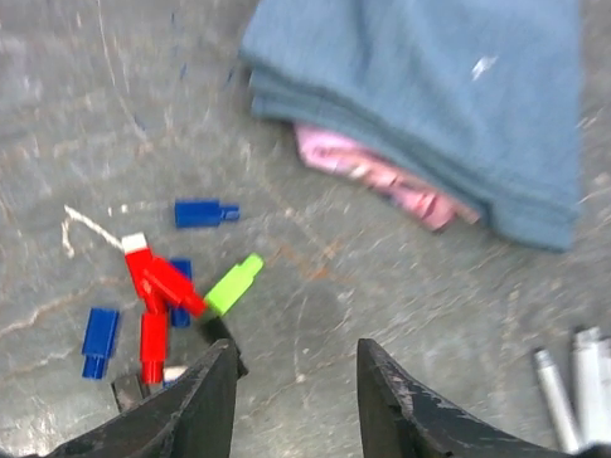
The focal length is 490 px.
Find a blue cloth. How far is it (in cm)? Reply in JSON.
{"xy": [451, 79], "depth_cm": 28.2}
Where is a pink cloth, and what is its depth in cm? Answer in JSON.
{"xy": [325, 150], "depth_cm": 28.1}
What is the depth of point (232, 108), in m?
0.285
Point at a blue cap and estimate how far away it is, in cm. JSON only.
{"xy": [193, 213], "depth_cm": 25.3}
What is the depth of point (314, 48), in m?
0.267
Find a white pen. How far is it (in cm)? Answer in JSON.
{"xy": [552, 385], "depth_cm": 30.9}
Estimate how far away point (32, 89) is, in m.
0.253
